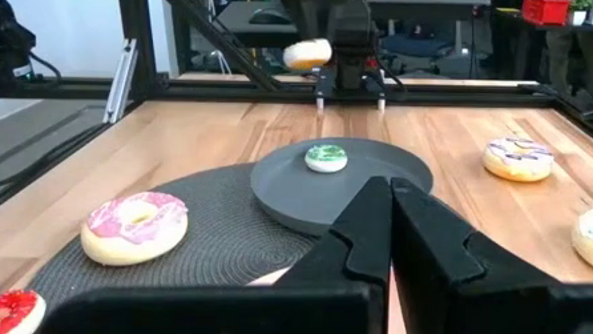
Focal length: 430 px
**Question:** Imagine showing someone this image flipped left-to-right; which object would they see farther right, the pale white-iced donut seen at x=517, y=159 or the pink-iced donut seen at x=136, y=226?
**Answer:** The pink-iced donut.

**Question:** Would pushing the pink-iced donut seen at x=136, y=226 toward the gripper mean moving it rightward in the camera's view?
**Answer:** Yes.

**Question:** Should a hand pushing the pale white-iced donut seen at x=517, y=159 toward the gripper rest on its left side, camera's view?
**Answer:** No.

